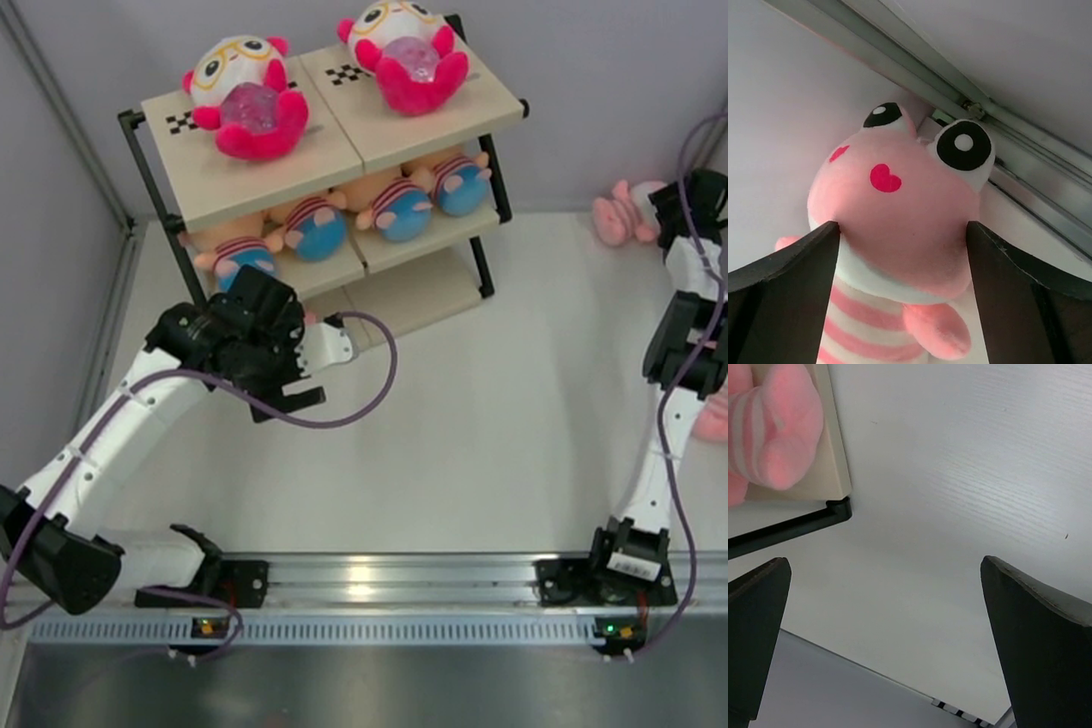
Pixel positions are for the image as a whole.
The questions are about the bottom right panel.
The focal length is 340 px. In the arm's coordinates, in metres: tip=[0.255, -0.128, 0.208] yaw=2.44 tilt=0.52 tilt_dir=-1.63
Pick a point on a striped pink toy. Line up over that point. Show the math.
Striped pink toy: at (731, 436)
Where the gripper would land: (953, 455)
Gap right in the image ≈ -0.162 m
Gap up in the image ≈ 0.028 m
Image right, in the arm's axes = (cos(yaw), sin(yaw)) = (cos(2.44), sin(2.44)) = (-0.764, 0.645)
Image up, in the arm's axes = (-sin(yaw), cos(yaw)) = (-0.645, -0.764)
Move = gap right · image right + gap up · image up = -0.162 · (-0.764, 0.645) + 0.028 · (-0.645, -0.764) = (0.106, -0.126) m
Goal = tip + move = (0.255, -0.128) + (0.106, -0.126) = (0.361, -0.254) m
Length of the move = √(0.106² + (-0.126)²) = 0.165 m
Lined up to begin with (within 0.02 m)? 0.165 ≥ 0.02, so no
